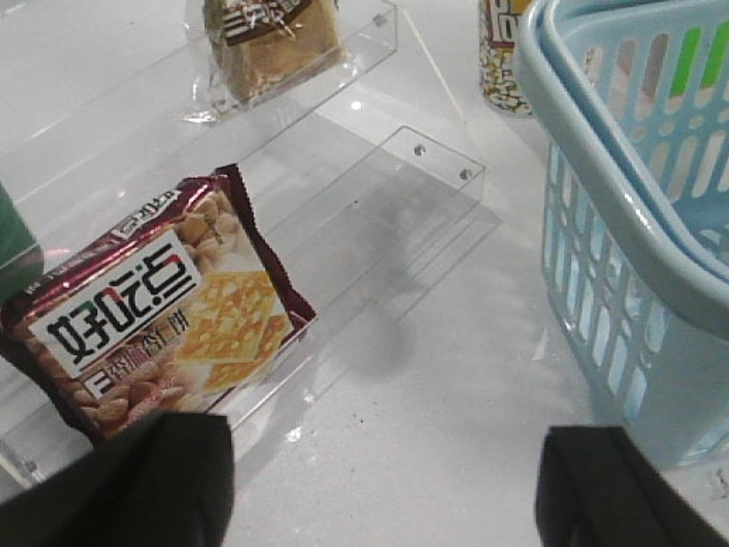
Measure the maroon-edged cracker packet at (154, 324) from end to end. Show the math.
True span ≈ 13.5 cm
Endpoints: (51, 397), (267, 246)
Apparent span = sqrt((267 - 51)^2 + (397 - 246)^2) = 264 px
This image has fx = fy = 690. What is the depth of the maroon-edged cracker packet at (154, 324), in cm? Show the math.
Distance from the camera = focal length * true span / apparent span = 690 * 13.5 / 264 = 35.3 cm
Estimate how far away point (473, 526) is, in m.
0.372
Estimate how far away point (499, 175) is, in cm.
53.6
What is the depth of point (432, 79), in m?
0.614
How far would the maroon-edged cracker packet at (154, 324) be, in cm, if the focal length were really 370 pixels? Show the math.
Distance from the camera = focal length * true span / apparent span = 370 * 13.5 / 264 = 18.9 cm
